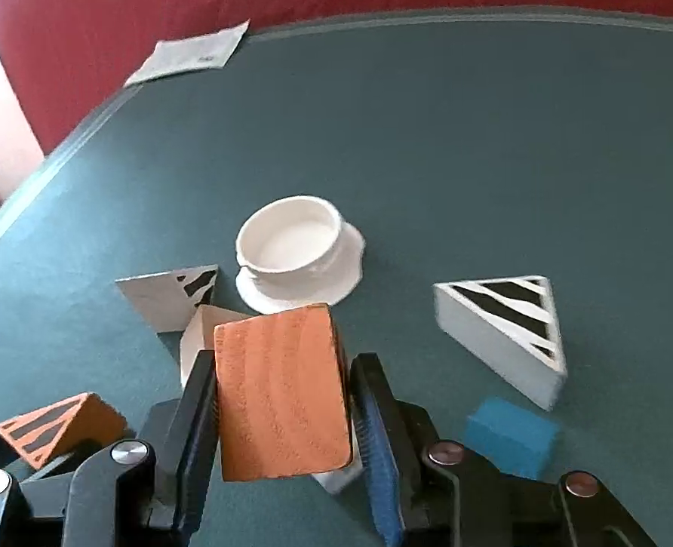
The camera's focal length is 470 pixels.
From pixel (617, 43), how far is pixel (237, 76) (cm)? 35.9 centimeters
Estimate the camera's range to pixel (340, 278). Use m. 0.207 meters
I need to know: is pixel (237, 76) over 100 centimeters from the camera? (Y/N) N
